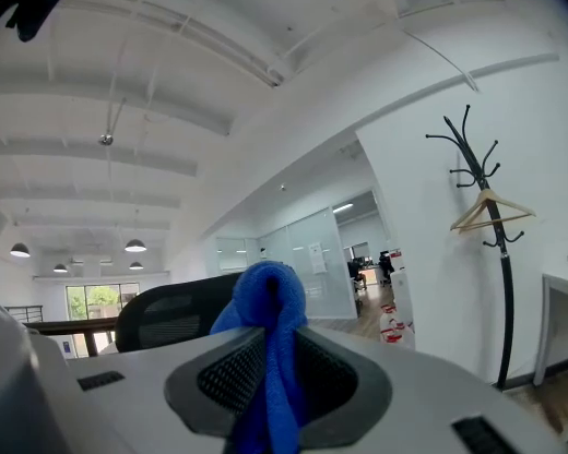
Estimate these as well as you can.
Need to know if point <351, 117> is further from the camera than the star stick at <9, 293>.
This photo doesn't show any star stick.
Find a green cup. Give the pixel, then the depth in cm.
No green cup in view, so I can't say.
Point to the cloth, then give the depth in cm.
<271, 373>, 8 centimetres
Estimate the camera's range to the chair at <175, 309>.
23 centimetres
